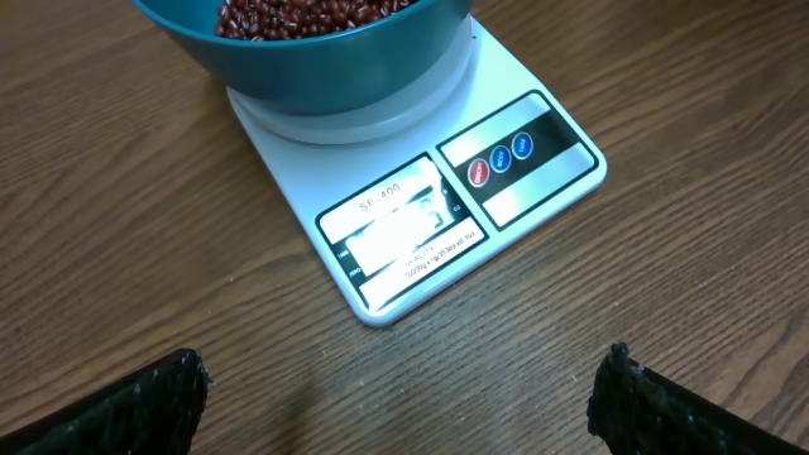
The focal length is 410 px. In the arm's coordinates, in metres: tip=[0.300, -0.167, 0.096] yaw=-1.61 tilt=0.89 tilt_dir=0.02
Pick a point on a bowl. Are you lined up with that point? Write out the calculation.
Bowl: at (330, 73)
Going straight down, the gripper lands at: (418, 396)
Gap right in the image ≈ -0.030 m
Gap up in the image ≈ 0.112 m
Image right, in the arm's axes = (cos(yaw), sin(yaw)) = (cos(-1.61), sin(-1.61)) = (-0.039, -0.999)
Image up, in the arm's axes = (-sin(yaw), cos(yaw)) = (0.999, -0.039)
Move = gap right * image right + gap up * image up = -0.030 * (-0.039, -0.999) + 0.112 * (0.999, -0.039) = (0.113, 0.026) m
Goal = tip + move = (0.300, -0.167) + (0.113, 0.026) = (0.413, -0.141) m
Length of the move = sqrt(0.113^2 + 0.026^2) = 0.116 m
Lined up (within 0.02 m)? 0.116 >= 0.02, so no
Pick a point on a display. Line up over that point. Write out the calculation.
Display: at (397, 231)
Going straight down, the gripper lands at: (418, 396)
Gap right in the image ≈ -0.009 m
Gap up in the image ≈ 0.074 m
Image right, in the arm's axes = (cos(yaw), sin(yaw)) = (cos(-1.61), sin(-1.61)) = (-0.039, -0.999)
Image up, in the arm's axes = (-sin(yaw), cos(yaw)) = (0.999, -0.039)
Move = gap right * image right + gap up * image up = -0.009 * (-0.039, -0.999) + 0.074 * (0.999, -0.039) = (0.074, 0.006) m
Goal = tip + move = (0.300, -0.167) + (0.074, 0.006) = (0.374, -0.161) m
Length of the move = sqrt(0.074^2 + 0.006^2) = 0.074 m
Already lined up (within 0.02 m)? 0.074 >= 0.02, so no
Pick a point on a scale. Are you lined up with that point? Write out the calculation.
Scale: at (425, 176)
Going straight down, the gripper lands at: (418, 396)
Gap right in the image ≈ 0.005 m
Gap up in the image ≈ 0.103 m
Image right, in the arm's axes = (cos(yaw), sin(yaw)) = (cos(-1.61), sin(-1.61)) = (-0.039, -0.999)
Image up, in the arm's axes = (-sin(yaw), cos(yaw)) = (0.999, -0.039)
Move = gap right * image right + gap up * image up = 0.005 * (-0.039, -0.999) + 0.103 * (0.999, -0.039) = (0.103, -0.009) m
Goal = tip + move = (0.300, -0.167) + (0.103, -0.009) = (0.403, -0.176) m
Length of the move = sqrt(0.103^2 + (-0.009)^2) = 0.103 m
Lined up (within 0.02 m)? 0.103 >= 0.02, so no
